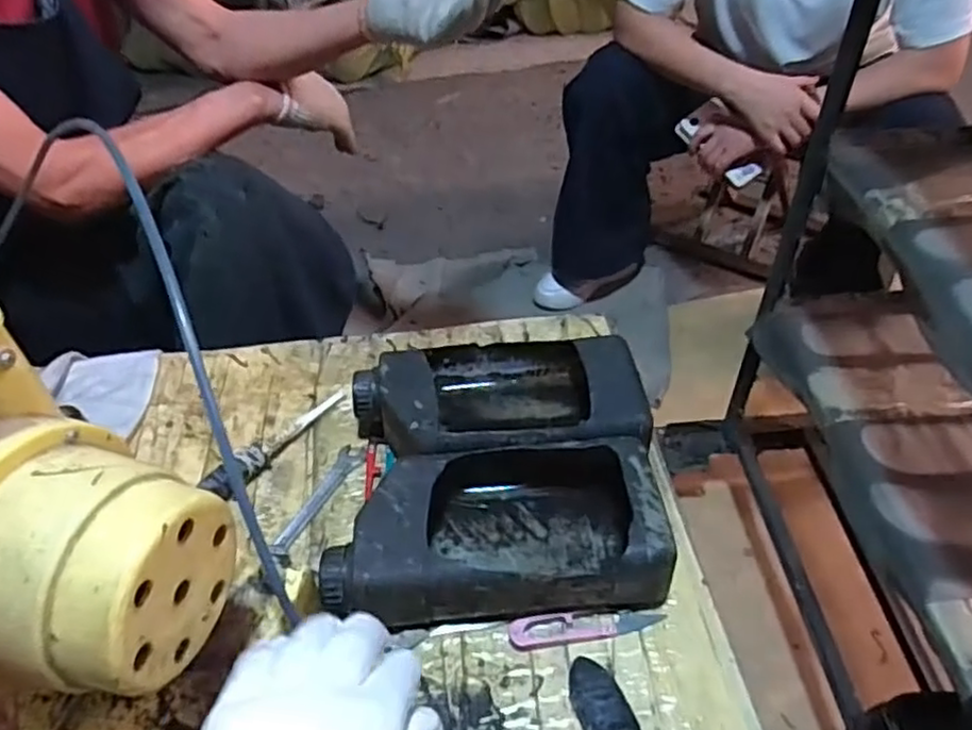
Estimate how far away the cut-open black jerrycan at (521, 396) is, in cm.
56.6
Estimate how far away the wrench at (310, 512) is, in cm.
53.8
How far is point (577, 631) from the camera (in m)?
0.460
